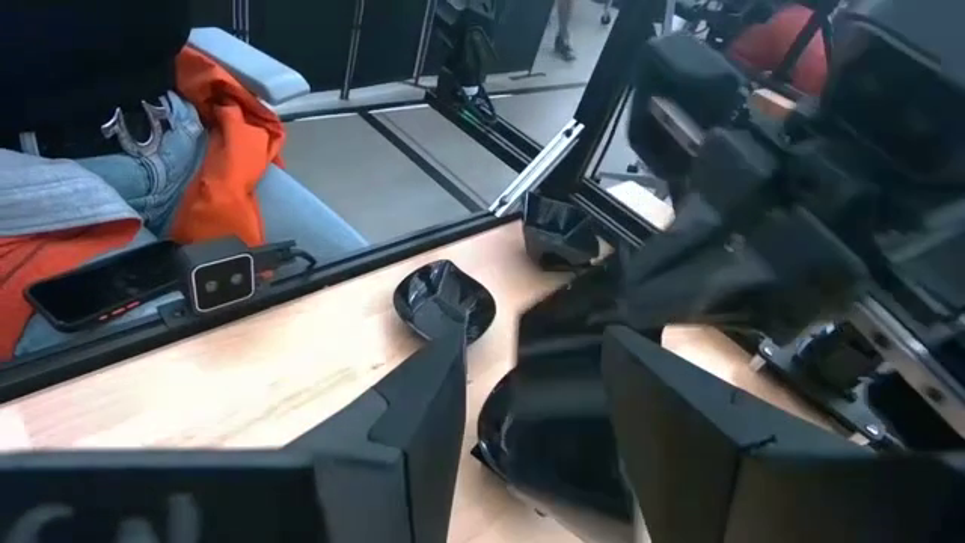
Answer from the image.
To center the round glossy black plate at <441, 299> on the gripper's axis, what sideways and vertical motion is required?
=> left 2.1 inches, down 5.7 inches
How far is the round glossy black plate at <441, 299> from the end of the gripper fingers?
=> 15.2 inches
